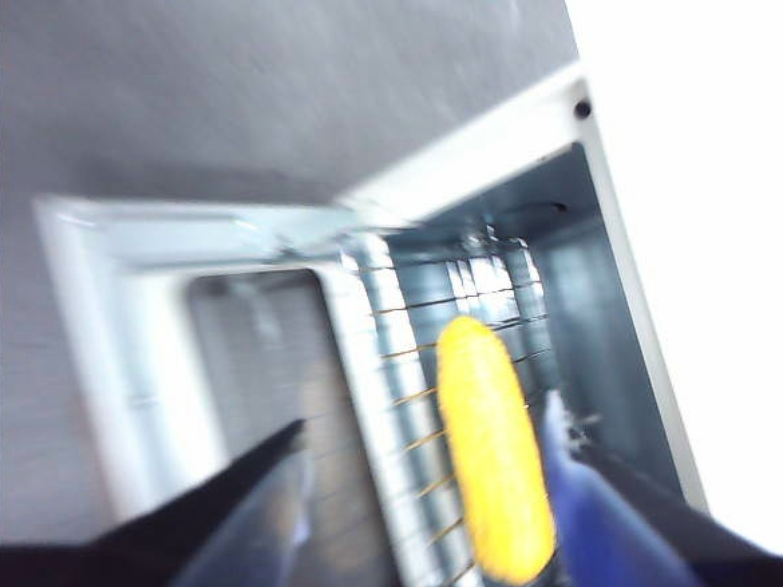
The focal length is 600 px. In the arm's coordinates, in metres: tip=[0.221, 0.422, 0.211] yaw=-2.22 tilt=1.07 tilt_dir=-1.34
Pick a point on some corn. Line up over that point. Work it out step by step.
Corn: at (495, 461)
Spot straight below the gripper: (72, 487)
Error right in the picture ≈ 0.158 m
Error up in the picture ≈ 0.020 m
Picture right, in the arm's axes = (cos(yaw), sin(yaw)) = (cos(-2.22), sin(-2.22)) = (-0.605, -0.797)
Picture up, in the arm's axes = (-sin(yaw), cos(yaw)) = (0.797, -0.605)
Move = error right * picture right + error up * picture up = 0.158 * (-0.605, -0.797) + 0.020 * (0.797, -0.605) = (-0.080, -0.138) m
Goal = tip + move = (0.221, 0.422) + (-0.080, -0.138) = (0.141, 0.284) m
Length of the move = sqrt((-0.080)^2 + (-0.138)^2) = 0.160 m
Already lined up (within 0.02 m)? 0.160 >= 0.02, so no
